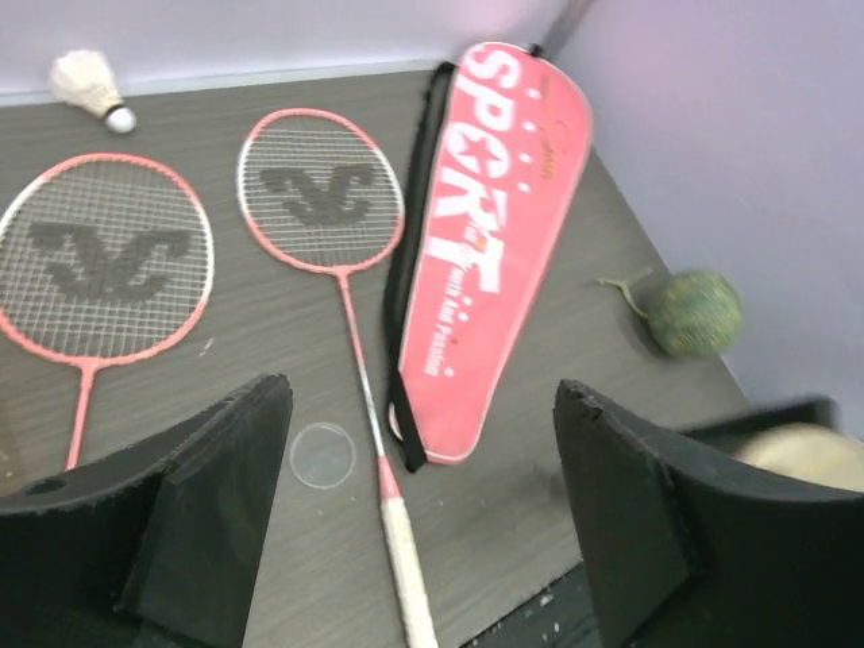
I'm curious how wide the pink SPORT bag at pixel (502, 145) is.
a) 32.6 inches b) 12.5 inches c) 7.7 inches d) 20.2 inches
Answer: c
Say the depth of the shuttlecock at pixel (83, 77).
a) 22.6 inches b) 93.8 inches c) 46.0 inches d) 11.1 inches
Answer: a
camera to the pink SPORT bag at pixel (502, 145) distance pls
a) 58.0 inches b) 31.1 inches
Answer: b
